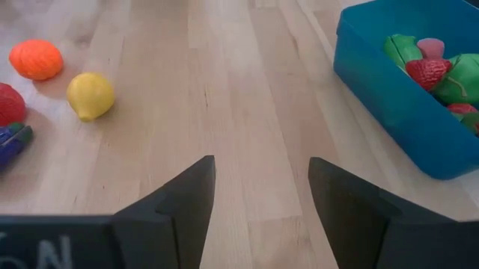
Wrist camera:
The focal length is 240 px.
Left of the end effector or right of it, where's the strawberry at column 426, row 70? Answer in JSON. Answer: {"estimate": "right"}
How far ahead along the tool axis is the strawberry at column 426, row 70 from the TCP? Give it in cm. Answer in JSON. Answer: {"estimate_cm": 13.5}
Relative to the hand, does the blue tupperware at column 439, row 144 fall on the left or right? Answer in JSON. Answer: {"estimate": "right"}
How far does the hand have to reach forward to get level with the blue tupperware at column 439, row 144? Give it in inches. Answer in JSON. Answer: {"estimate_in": 3.2}
